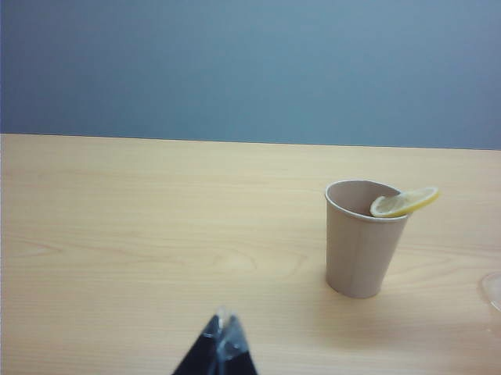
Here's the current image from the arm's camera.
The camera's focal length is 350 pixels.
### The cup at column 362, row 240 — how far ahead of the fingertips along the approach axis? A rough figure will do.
18 centimetres more.

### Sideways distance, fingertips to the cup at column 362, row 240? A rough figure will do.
Close to 10 centimetres to the right.

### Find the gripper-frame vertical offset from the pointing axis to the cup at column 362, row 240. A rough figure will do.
Move 10 centimetres down.

